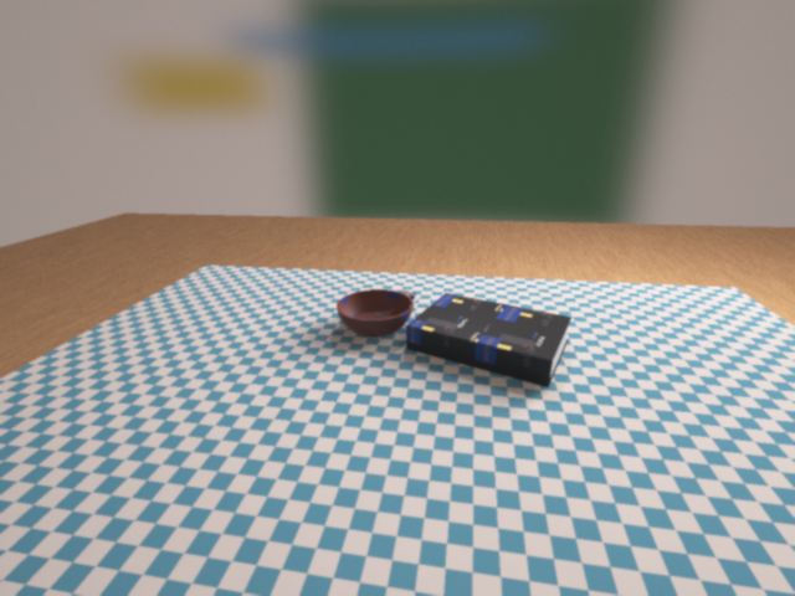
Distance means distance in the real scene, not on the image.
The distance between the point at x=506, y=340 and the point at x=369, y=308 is 22.1 cm.
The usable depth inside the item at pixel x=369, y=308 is 2.8 cm.
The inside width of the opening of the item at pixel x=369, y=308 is 10.0 cm.
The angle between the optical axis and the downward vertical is 67°.
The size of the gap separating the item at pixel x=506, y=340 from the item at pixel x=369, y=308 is 1.5 cm.
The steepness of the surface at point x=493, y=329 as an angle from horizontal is 0°.
